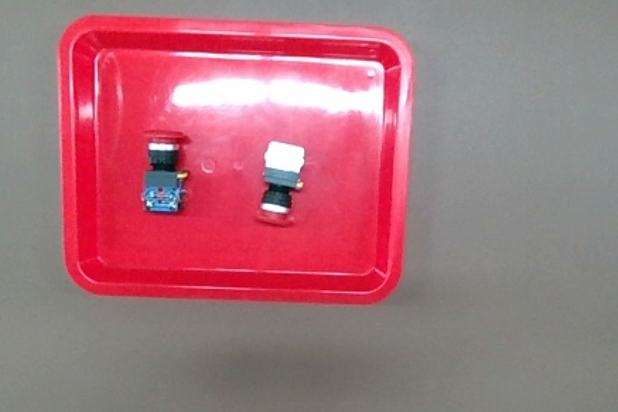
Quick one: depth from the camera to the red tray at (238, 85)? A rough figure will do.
21 inches.

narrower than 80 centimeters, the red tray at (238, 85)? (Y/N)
Y.

